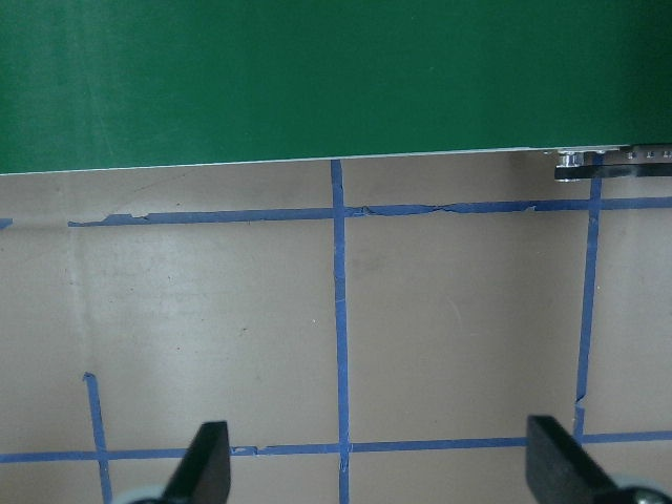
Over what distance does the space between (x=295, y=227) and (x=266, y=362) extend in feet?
0.454

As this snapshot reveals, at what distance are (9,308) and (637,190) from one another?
1.982 ft

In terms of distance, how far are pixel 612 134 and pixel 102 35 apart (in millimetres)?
386

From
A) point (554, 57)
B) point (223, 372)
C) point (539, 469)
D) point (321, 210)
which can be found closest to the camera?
point (539, 469)

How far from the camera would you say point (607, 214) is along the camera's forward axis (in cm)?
45.6

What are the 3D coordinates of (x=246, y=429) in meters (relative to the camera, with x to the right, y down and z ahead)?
(-0.093, 0.180, 0.495)

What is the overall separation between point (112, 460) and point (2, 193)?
0.284m

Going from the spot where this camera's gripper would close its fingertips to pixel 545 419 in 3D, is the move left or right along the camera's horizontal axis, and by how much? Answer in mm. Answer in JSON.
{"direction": "right", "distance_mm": 48}

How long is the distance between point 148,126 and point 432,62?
0.216 meters

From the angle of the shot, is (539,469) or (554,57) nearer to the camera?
(539,469)

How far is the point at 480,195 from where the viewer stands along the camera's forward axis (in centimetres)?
45.2

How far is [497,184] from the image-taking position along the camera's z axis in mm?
450

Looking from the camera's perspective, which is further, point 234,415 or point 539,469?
point 234,415

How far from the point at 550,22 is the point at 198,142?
274mm

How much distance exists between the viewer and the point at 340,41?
1.173 ft

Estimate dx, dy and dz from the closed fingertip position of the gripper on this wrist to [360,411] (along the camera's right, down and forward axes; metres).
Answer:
(0.011, 0.103, 0.332)

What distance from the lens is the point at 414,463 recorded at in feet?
1.654

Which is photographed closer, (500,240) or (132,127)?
(132,127)

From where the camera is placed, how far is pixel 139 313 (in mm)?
471

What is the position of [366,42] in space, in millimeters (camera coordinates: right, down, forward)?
(21, -153, 357)

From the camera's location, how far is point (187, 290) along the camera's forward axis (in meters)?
0.467

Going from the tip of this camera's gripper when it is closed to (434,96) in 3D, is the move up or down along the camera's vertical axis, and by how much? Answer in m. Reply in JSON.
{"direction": "up", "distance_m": 0.174}

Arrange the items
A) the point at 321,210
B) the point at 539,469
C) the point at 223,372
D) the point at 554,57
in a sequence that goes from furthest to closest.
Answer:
the point at 223,372 > the point at 321,210 > the point at 554,57 > the point at 539,469

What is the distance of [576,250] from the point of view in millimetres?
462

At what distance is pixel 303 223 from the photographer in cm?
45.5

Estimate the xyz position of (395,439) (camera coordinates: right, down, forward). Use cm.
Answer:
(5.8, 19.1, 49.9)

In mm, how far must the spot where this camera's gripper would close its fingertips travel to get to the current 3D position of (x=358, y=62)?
281
